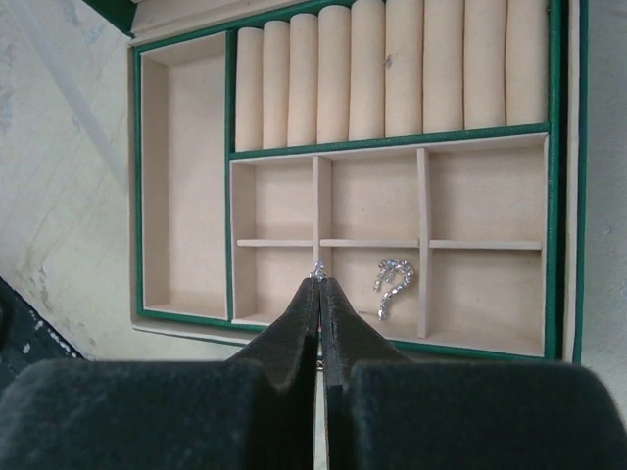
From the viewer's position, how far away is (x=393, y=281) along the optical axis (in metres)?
0.20

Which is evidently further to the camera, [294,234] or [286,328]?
[294,234]

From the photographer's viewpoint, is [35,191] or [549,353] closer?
[549,353]

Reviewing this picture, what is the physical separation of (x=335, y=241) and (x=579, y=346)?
4.07 inches

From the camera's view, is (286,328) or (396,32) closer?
(286,328)

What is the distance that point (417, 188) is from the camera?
18.9 cm

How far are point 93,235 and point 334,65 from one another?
26.3 centimetres

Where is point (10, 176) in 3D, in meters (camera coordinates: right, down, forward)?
(-0.289, -0.056, 0.410)

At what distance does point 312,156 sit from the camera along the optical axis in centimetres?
19.6

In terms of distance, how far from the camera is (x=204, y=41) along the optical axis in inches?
8.93

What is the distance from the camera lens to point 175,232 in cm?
25.8

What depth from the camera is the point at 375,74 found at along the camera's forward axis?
7.25 inches

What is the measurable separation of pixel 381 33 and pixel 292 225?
98 millimetres

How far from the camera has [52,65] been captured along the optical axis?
37.7 cm

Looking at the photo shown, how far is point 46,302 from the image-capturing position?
1.270 ft

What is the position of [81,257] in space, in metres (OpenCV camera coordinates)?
(-0.196, 0.019, 0.363)

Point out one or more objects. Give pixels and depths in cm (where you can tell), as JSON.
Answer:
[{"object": "ring rolls", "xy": [392, 70]}, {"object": "matching silver earring", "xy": [387, 276], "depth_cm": 19.5}]

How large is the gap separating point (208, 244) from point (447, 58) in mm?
158
